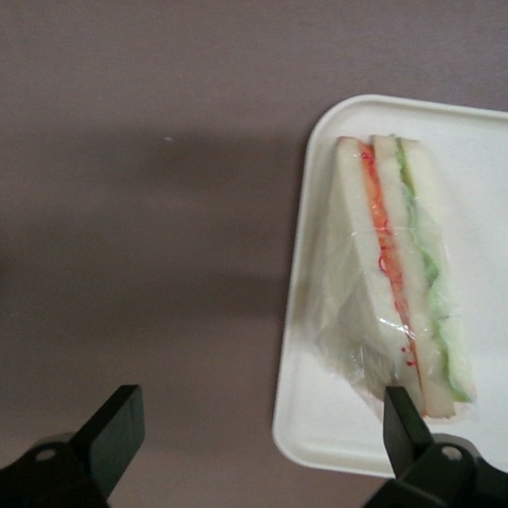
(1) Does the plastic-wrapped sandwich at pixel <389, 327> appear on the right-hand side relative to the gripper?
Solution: Yes
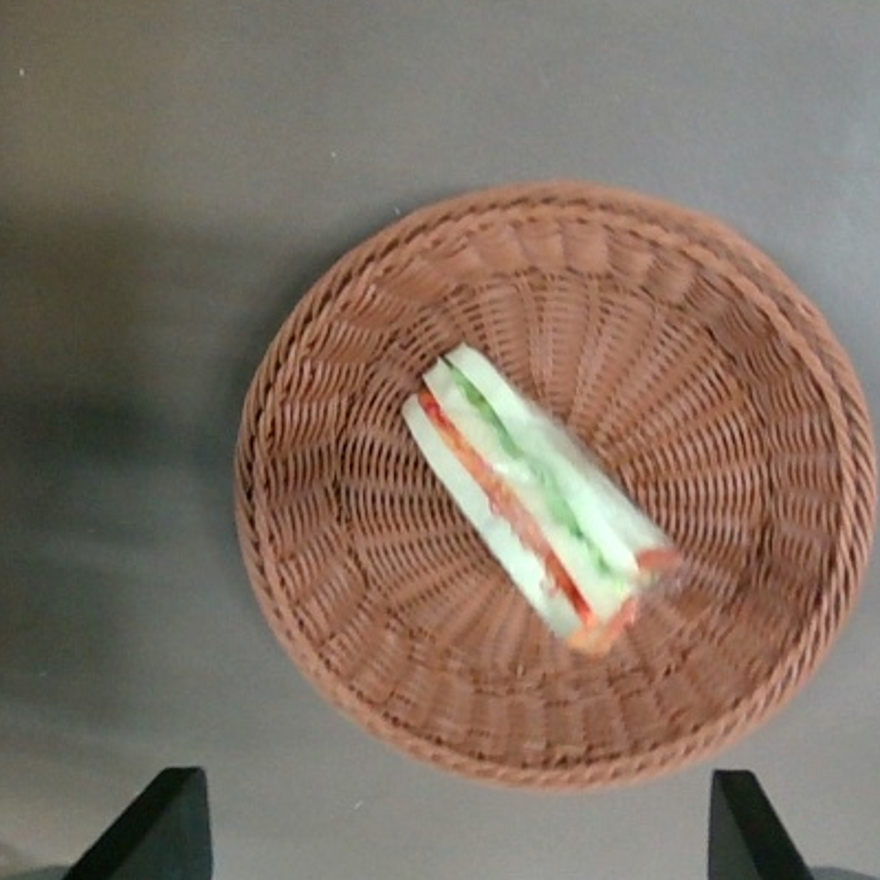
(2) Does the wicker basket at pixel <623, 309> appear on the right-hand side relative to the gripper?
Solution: Yes
